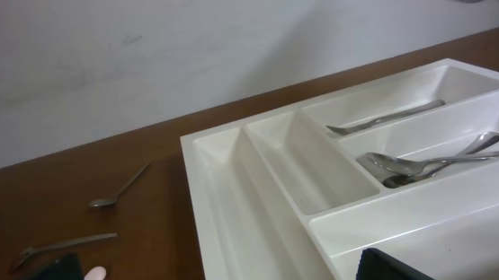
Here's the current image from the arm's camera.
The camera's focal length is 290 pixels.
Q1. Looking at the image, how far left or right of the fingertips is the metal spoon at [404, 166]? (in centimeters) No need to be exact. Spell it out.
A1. Right: twenty-one centimetres.

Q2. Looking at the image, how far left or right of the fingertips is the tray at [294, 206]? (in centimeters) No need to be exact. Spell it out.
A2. Right: seven centimetres.

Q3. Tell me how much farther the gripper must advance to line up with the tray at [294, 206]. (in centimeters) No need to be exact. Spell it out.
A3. Fifteen centimetres.

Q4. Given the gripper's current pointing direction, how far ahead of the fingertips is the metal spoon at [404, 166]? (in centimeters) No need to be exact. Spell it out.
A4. Twenty-two centimetres.

